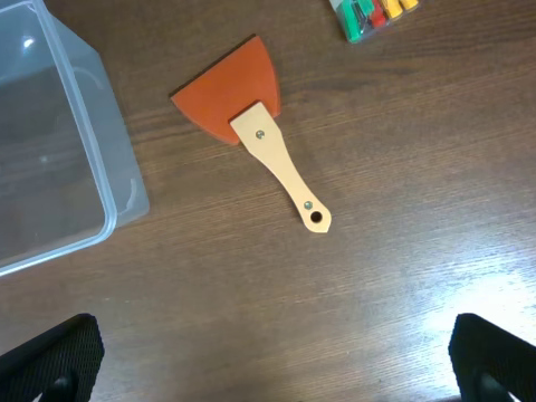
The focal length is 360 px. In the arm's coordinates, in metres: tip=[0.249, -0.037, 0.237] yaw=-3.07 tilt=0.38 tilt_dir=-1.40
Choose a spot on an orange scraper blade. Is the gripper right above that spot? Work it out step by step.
Orange scraper blade: at (237, 84)
Going straight down, the gripper lands at: (282, 223)
Gap right in the picture ≈ -0.042 m
Gap up in the picture ≈ 0.127 m
Picture right, in the arm's axes = (cos(yaw), sin(yaw)) = (cos(-3.07), sin(-3.07)) = (-0.997, -0.072)
Picture up, in the arm's axes = (-sin(yaw), cos(yaw)) = (0.072, -0.997)
Move = gap right × picture right + gap up × picture up = -0.042 × (-0.997, -0.072) + 0.127 × (0.072, -0.997) = (0.051, -0.124) m
Target = tip + move = (0.249, -0.037) + (0.051, -0.124) = (0.300, -0.161) m
Length of the move = √(0.051² + (-0.124)²) = 0.134 m
Lined up (within 0.02 m)? 0.134 ≥ 0.02, so no
